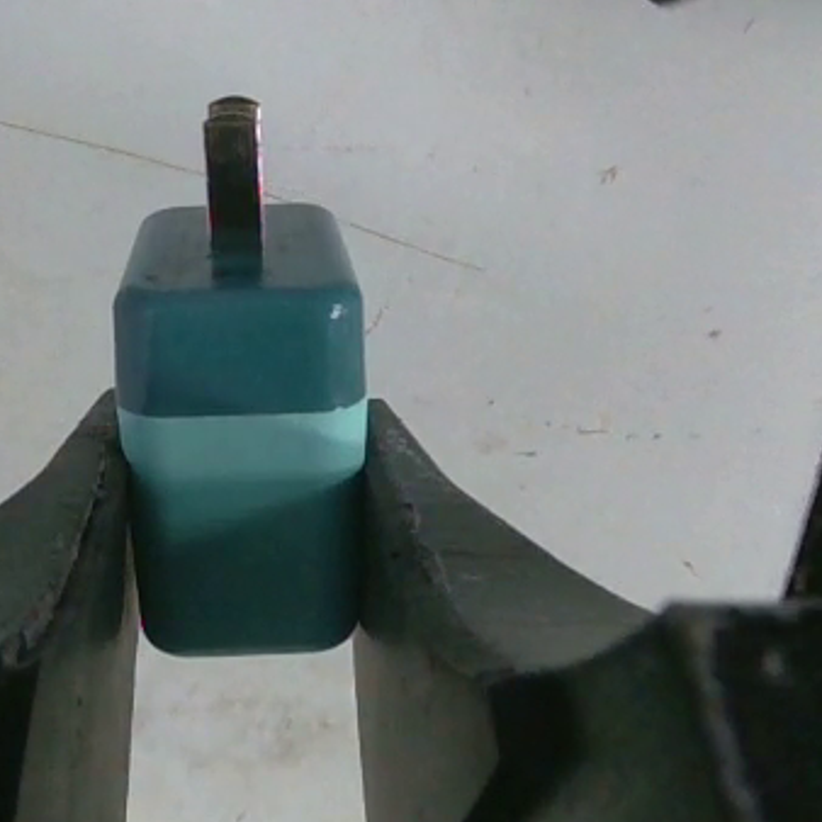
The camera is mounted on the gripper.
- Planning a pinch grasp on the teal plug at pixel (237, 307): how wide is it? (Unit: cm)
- ~2.6 centimeters
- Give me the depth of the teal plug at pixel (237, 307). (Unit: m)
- ~0.111 meters
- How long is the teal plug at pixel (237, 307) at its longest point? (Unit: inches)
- ~2.5 inches
